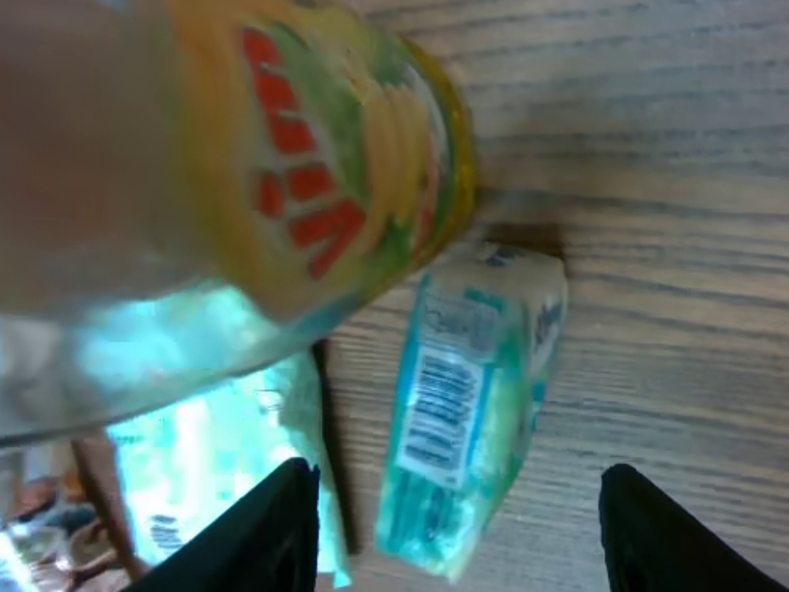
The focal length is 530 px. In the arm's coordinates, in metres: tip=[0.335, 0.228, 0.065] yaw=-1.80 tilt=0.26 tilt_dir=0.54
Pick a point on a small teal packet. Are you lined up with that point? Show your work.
Small teal packet: at (466, 400)
Going straight down, the gripper lands at: (491, 427)
Gap right in the image ≈ -0.006 m
Gap up in the image ≈ 0.006 m
Image right, in the arm's axes = (cos(yaw), sin(yaw)) = (cos(-1.80), sin(-1.80)) = (-0.227, -0.974)
Image up, in the arm's axes = (-sin(yaw), cos(yaw)) = (0.974, -0.227)
Move = gap right · image right + gap up · image up = -0.006 · (-0.227, -0.974) + 0.006 · (0.974, -0.227) = (0.007, 0.004) m
Target = tip + move = (0.335, 0.228) + (0.007, 0.004) = (0.342, 0.232) m
Length of the move = √(0.007² + 0.004²) = 0.008 m
Lined up (within 0.02 m)? 0.008 < 0.02, so yes
